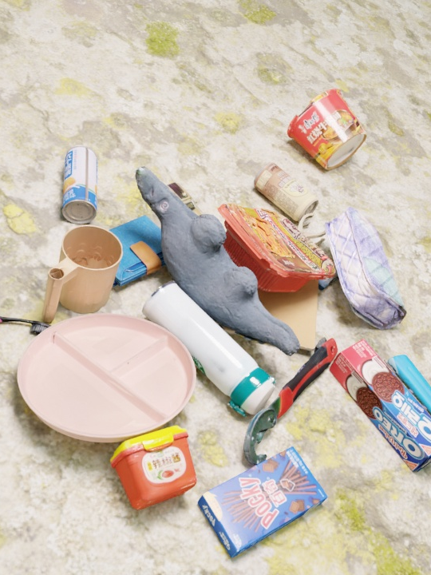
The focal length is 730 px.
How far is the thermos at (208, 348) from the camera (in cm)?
105.9
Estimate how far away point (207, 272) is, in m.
1.055
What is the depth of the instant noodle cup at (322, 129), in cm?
146.5
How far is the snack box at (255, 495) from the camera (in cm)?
95.8
